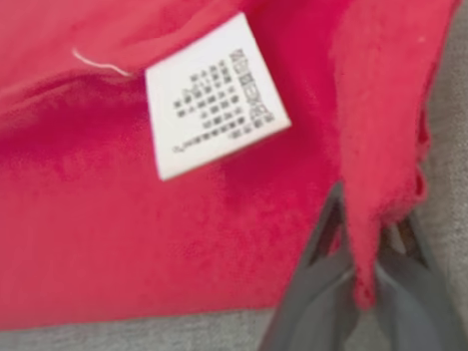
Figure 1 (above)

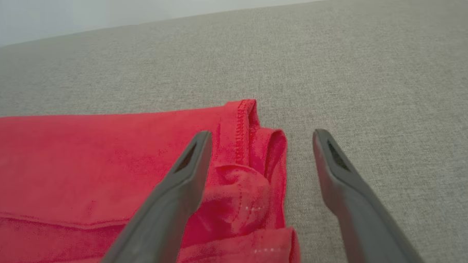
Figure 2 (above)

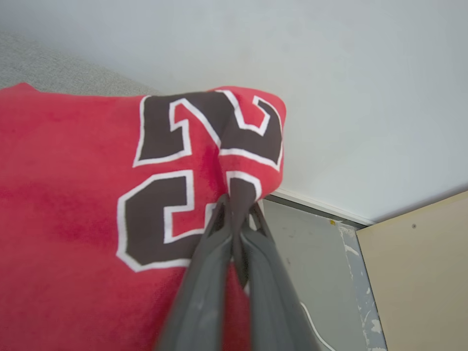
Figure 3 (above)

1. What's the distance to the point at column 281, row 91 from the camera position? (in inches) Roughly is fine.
17
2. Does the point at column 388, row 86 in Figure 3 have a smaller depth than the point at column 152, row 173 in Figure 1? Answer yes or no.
No.
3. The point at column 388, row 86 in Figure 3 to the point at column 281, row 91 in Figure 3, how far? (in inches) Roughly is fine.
8
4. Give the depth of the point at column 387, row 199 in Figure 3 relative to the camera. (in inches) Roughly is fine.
30
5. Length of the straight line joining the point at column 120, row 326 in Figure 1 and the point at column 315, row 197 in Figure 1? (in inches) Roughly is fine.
2
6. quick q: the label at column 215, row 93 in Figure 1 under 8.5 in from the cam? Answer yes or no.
Yes.
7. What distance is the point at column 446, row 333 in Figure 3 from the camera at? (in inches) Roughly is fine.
20
